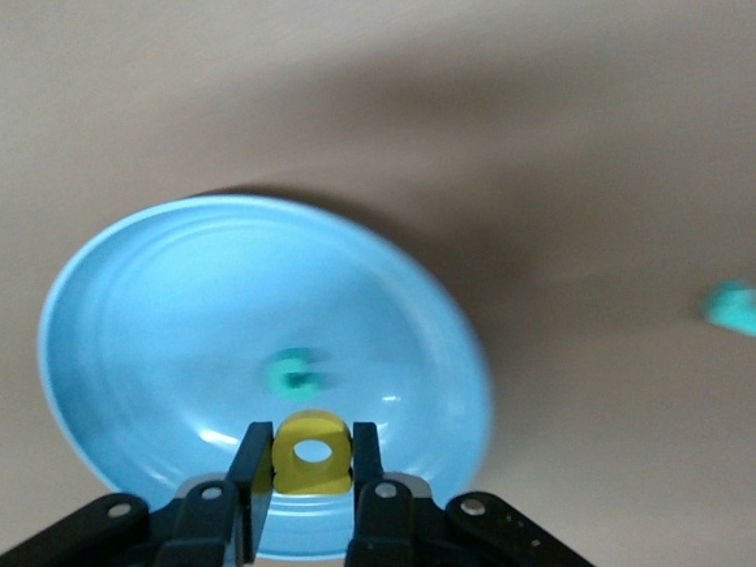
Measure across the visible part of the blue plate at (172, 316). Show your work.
Actual span ≈ 18.7 cm
Edge pixels: (39, 353), (477, 347)
Span in the image = √((477 − 39)² + (353 − 347)²) = 438 px
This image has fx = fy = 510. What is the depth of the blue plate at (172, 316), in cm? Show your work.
Depth = focal length × actual span ÷ span in the image = 510 × 18.7 ÷ 438 = 21.8 cm
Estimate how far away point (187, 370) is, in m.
0.240
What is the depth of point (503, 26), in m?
0.170
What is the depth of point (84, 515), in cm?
10.6
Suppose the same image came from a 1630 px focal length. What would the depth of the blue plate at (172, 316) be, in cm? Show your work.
Depth = focal length × actual span ÷ span in the image = 1630 × 18.7 ÷ 438 = 69.6 cm
